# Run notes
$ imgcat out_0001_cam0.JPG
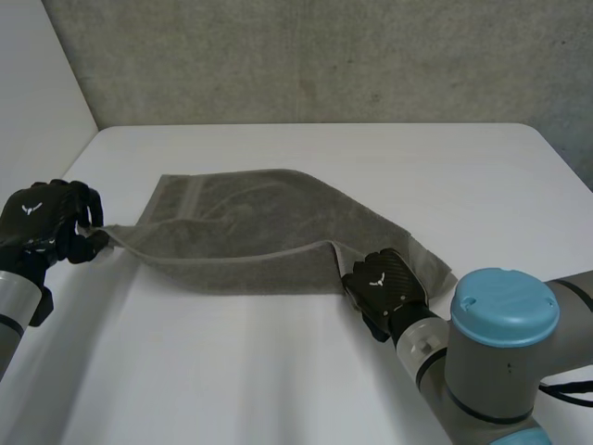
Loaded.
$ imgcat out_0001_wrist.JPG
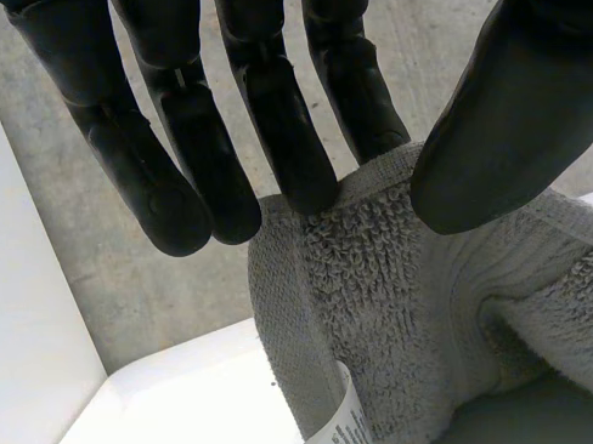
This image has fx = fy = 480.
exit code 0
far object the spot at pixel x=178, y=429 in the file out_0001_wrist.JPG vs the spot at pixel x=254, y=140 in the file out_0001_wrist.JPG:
the spot at pixel x=254, y=140 in the file out_0001_wrist.JPG
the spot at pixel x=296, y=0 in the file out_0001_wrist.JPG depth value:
68 centimetres
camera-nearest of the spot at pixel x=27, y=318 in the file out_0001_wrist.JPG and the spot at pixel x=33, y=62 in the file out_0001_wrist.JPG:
the spot at pixel x=27, y=318 in the file out_0001_wrist.JPG
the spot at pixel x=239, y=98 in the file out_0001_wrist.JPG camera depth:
68 centimetres
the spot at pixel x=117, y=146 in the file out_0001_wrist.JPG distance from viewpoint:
12 centimetres
